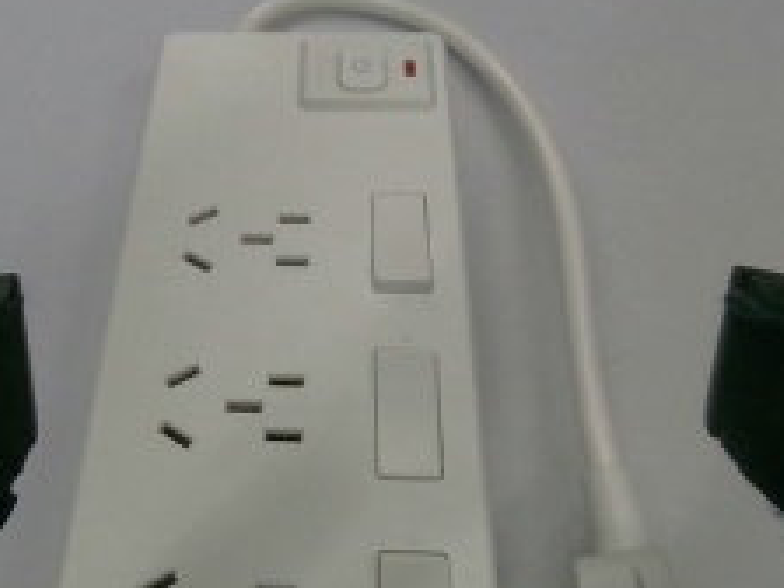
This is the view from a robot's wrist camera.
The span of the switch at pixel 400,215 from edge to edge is 1.4 cm.
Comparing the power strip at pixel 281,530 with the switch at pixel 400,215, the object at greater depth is the switch.
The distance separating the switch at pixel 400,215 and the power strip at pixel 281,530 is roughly 8.2 cm.
